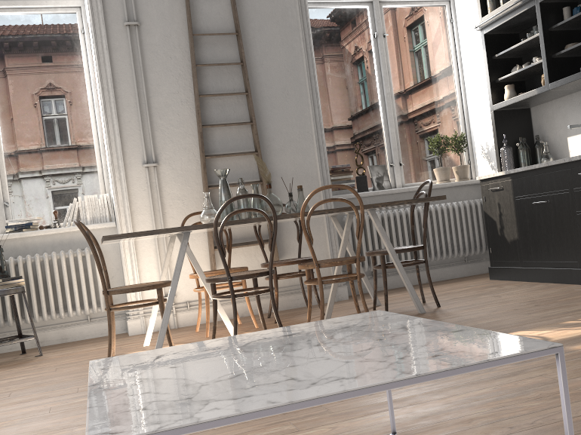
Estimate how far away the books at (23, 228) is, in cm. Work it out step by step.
Endpoints: (5, 229), (38, 226)
Real span ≈ 26.9 cm
Apparent span = sqrt((38 - 5)^2 + (229 - 226)^2) = 33 px
Focal length ≈ 670 px
Depth = focal length * real span / apparent span = 670 * 26.9 / 33 = 546.2 cm
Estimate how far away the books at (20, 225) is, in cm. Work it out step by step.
Endpoints: (6, 227), (37, 224)
Real span ≈ 25.7 cm
Apparent span = sqrt((37 - 6)^2 + (227 - 224)^2) = 31 px
Depth = focal length * real span / apparent span = 670 * 25.7 / 31 = 555.5 cm
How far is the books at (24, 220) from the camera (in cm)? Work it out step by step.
Endpoints: (6, 221), (43, 219)
Real span ≈ 30.6 cm
Apparent span = sqrt((43 - 6)^2 + (221 - 219)^2) = 37 px
Depth = focal length * real span / apparent span = 670 * 30.6 / 37 = 554.1 cm
